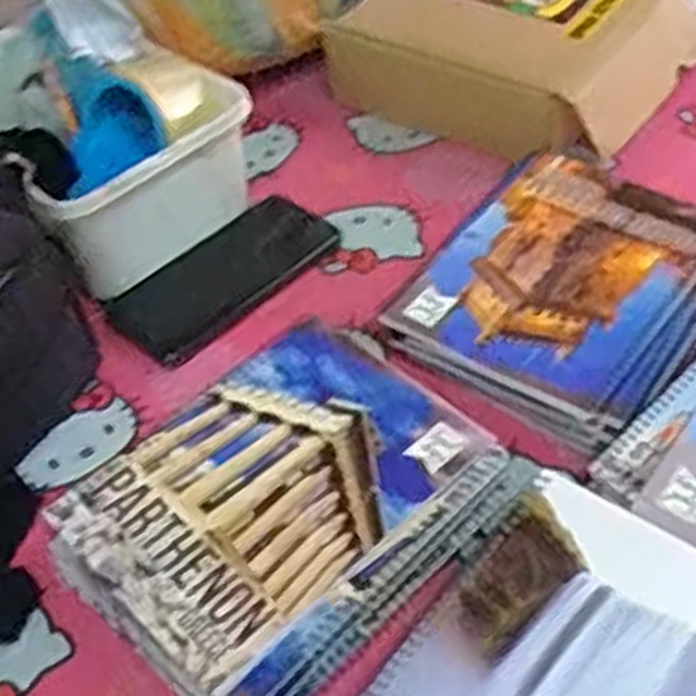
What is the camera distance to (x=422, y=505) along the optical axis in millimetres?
558

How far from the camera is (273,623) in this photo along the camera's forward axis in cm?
52.3

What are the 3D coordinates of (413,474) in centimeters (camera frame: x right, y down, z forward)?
(3.6, 6.8, 57.1)

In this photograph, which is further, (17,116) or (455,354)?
(17,116)

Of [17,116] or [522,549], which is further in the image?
[17,116]

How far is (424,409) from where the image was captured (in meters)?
0.604

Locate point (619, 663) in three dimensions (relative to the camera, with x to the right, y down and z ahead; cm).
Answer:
(12.5, 14.5, 48.7)

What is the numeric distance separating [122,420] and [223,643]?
199 mm

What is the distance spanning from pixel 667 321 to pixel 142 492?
320mm

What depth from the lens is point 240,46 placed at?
85.9cm

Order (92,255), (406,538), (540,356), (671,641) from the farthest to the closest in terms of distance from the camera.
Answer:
(92,255) → (540,356) → (406,538) → (671,641)

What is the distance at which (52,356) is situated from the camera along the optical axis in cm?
62.1

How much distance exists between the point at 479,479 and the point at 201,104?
34.2 cm

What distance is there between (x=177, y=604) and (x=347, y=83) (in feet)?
1.564

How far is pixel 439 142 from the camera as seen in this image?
0.837m

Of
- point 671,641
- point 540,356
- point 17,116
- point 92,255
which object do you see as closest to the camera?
point 671,641

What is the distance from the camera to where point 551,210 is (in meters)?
0.703

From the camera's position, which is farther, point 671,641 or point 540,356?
point 540,356

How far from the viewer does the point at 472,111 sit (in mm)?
785

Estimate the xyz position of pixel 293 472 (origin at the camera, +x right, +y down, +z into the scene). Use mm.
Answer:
(-29, 68, 583)

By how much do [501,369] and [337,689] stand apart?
198 mm

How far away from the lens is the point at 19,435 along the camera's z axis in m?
0.607

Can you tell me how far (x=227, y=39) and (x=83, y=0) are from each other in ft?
0.424
